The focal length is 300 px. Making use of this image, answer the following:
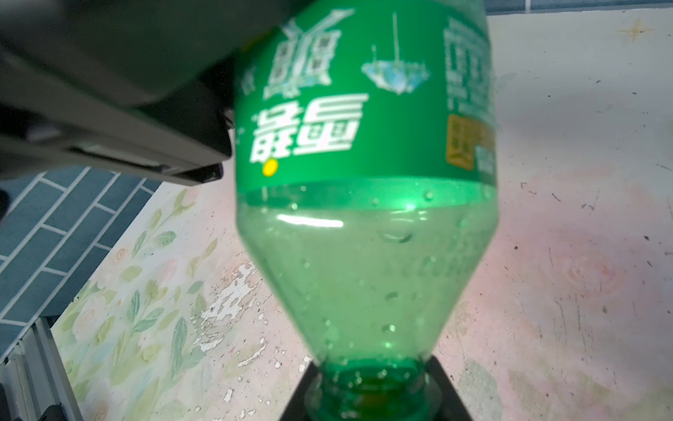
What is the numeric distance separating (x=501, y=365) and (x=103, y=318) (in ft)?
1.864

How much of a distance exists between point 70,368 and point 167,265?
190mm

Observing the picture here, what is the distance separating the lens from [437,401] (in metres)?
0.062

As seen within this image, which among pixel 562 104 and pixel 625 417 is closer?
pixel 625 417

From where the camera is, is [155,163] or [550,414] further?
[550,414]

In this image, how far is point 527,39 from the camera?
35.0 cm

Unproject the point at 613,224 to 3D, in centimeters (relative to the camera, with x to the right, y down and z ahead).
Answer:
(23.6, 1.1, 22.6)

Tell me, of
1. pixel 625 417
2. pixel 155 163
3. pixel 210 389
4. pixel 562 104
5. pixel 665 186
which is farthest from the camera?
pixel 210 389

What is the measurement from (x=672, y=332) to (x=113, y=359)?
0.615 metres

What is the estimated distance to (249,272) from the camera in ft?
1.319

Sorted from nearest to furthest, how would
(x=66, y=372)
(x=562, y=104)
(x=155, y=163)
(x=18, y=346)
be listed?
(x=155, y=163), (x=562, y=104), (x=66, y=372), (x=18, y=346)

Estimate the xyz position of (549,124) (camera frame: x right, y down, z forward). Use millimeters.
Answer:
(228, -86, 290)

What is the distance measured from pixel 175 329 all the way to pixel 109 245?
335 mm

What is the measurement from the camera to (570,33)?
12.75 inches

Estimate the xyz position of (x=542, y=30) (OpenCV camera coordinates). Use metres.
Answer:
(0.264, -0.216, 0.345)

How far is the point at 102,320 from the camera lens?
0.511 m

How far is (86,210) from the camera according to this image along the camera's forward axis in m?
0.603

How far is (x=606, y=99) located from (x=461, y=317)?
258mm

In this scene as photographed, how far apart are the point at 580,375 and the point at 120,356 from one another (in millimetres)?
541

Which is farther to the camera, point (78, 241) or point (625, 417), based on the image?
point (78, 241)

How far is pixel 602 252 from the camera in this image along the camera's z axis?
0.729 feet

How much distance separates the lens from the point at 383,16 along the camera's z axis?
0.160 ft

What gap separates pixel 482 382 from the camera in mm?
228
